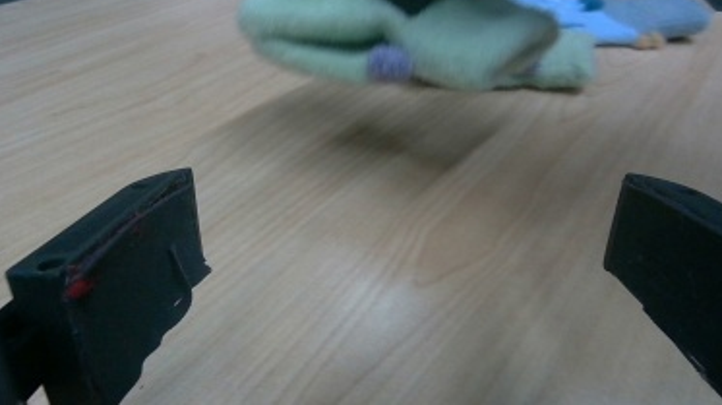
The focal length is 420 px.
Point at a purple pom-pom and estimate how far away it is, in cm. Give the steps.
Pixel: (388, 61)
Endpoints: (368, 62), (411, 62)
Apparent size = 411 - 368 = 43 px
True size ≈ 1.5 cm
Depth = focal length * true size / apparent size = 420 * 1.5 / 43 = 14.7 cm
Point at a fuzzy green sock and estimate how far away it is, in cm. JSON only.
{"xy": [479, 43], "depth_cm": 14.3}
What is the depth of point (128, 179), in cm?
19.3
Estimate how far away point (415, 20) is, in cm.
14.7
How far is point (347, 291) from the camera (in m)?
0.144
